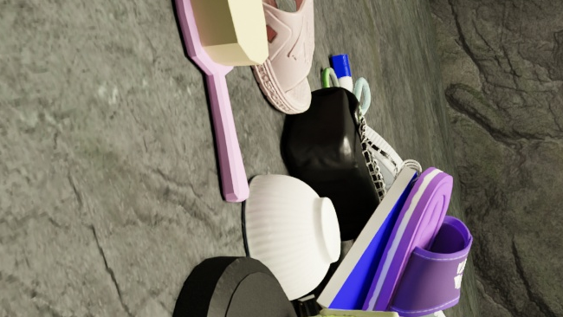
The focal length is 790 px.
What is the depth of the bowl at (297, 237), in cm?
72.0
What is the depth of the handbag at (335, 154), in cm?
87.9
